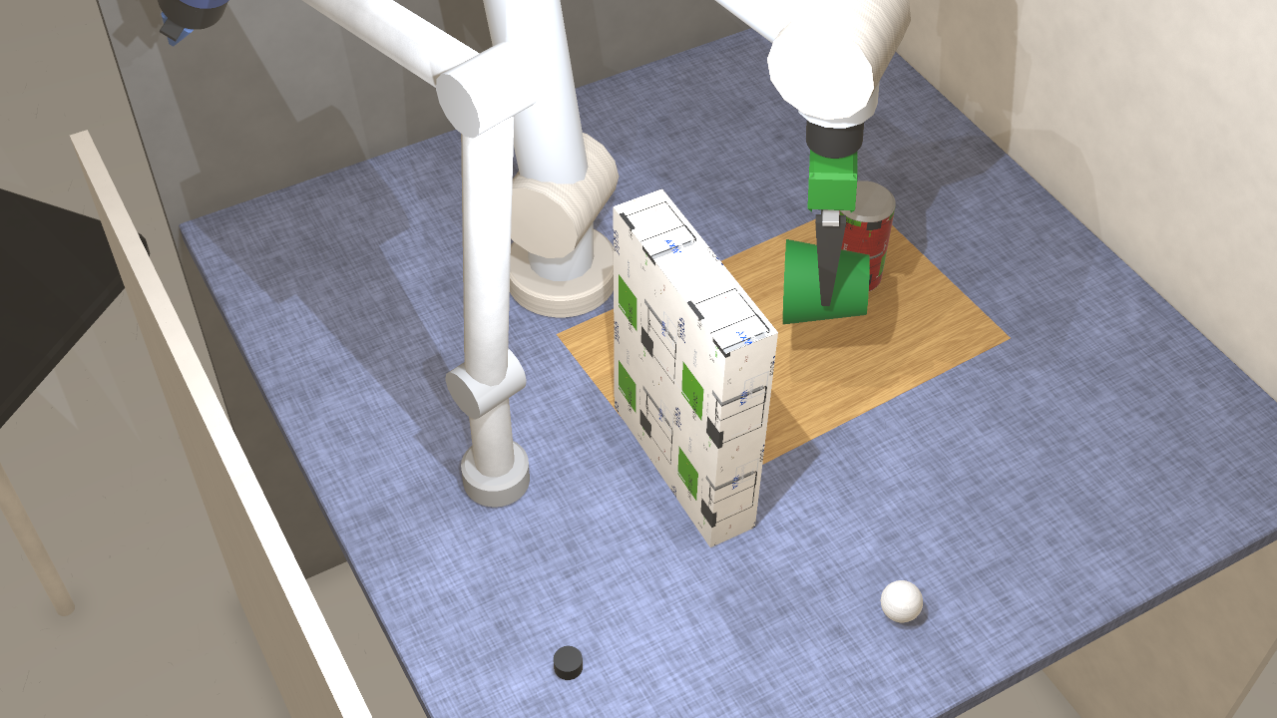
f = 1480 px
camera range to the cup located at [808, 285]:
1.5 m
estimated depth of the ball located at [902, 601]:
1.4 m
far object the point at [1213, 188] vs the cap located at [568, 662]:
the point at [1213, 188]
depth reading for the point at [776, 386]:
1.6 m
the box located at [690, 365] z distance from camera:
1.3 m
lens-to-point at [1226, 690] distance:
1.9 m
the point at [195, 179] depth:
1.7 m
the cap located at [568, 662]–the box located at [690, 365] distance:
0.3 m
